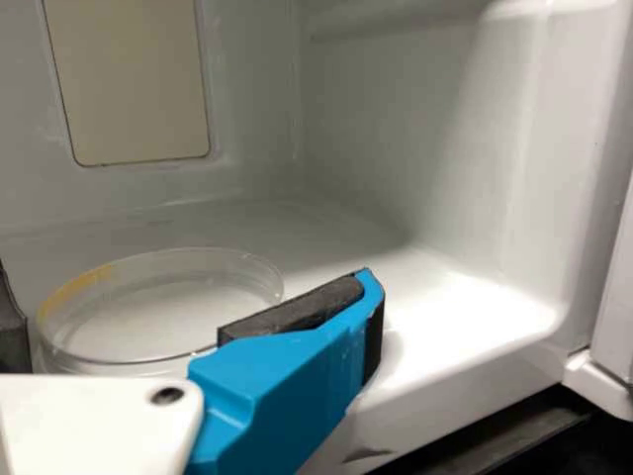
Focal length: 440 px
Question: Answer this for the image: the spot at <546, 405> closer to the camera than the spot at <308, 235>? Yes or no?
Answer: Yes.

Question: I'd like to know the distance between the spot at <391, 92> and the spot at <492, 105>. Roughly is fine.
Answer: Around 0.08 metres.

Question: which of the spot at <269, 181> and the white incubator at <445, 147> does the camera see from farther away
Answer: The spot at <269, 181>.

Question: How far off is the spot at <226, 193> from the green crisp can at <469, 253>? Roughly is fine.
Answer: Can't see any green crisp can.

